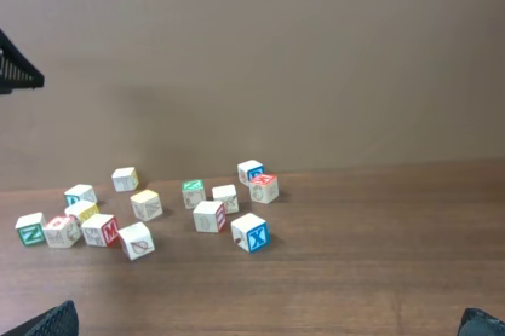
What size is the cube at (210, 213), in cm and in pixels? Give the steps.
True size ≈ 3.8 cm
Edges: (210, 201), (210, 231)
Apparent size = 231 − 201 = 30 px
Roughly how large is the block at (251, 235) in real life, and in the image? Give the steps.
True size ≈ 4.3 cm
Edges: (242, 216), (259, 249)
Apparent size = √((259 − 242)² + (249 − 216)²) = 37 px
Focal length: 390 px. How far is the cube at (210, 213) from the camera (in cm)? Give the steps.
Depth = focal length × true size ÷ apparent size = 390 × 3.8 ÷ 30 = 49.4 cm
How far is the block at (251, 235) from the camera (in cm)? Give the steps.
Depth = focal length × true size ÷ apparent size = 390 × 4.3 ÷ 37 = 45.3 cm
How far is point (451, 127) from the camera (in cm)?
59.2
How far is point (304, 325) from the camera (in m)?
0.343
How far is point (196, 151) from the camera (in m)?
0.643
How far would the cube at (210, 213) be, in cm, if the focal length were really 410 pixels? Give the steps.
Depth = focal length × true size ÷ apparent size = 410 × 3.8 ÷ 30 = 51.9 cm
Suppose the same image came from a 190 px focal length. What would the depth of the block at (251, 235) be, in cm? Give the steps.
Depth = focal length × true size ÷ apparent size = 190 × 4.3 ÷ 37 = 22.1 cm
